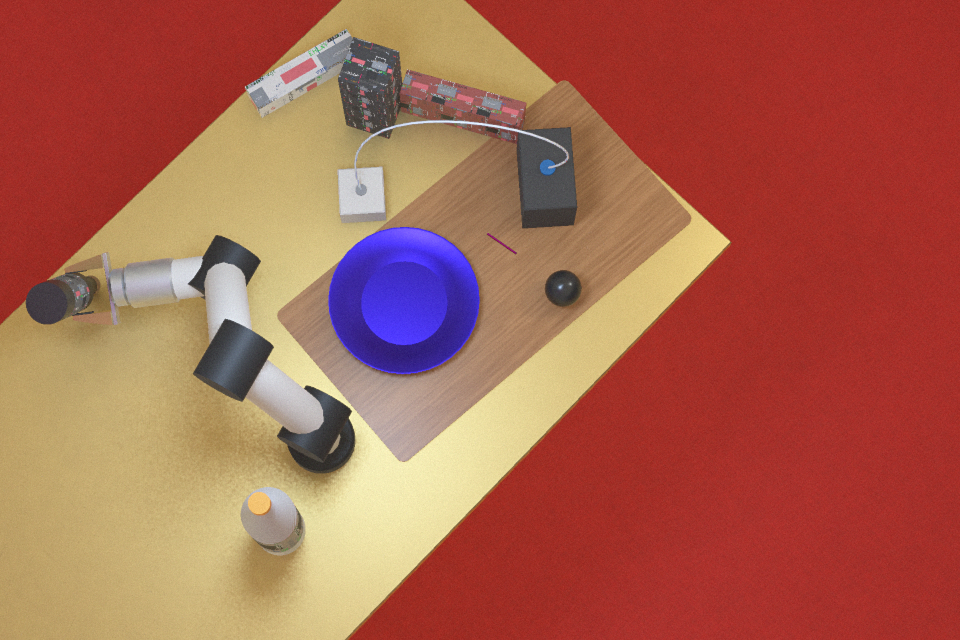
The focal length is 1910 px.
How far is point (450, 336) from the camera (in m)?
2.91
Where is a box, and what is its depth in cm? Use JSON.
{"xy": [299, 74], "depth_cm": 298.1}
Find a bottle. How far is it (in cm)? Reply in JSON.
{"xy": [273, 521], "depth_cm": 263.6}
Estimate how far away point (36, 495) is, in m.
2.87
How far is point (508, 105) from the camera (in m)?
2.92
